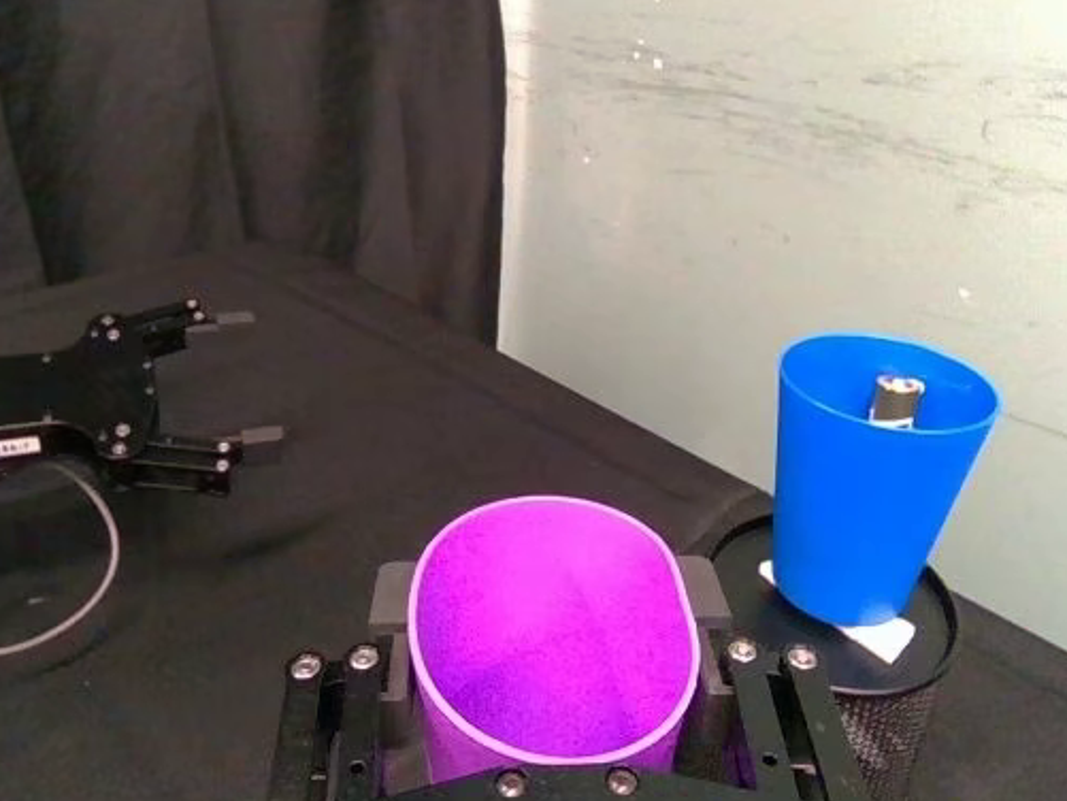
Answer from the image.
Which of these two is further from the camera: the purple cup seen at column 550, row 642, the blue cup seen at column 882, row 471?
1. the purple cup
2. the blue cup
2. the blue cup
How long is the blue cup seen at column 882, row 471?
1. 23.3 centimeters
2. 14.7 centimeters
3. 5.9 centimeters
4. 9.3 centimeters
4. 9.3 centimeters
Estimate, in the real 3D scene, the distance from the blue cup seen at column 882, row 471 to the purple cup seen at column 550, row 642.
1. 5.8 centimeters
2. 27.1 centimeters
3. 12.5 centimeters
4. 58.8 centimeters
3. 12.5 centimeters
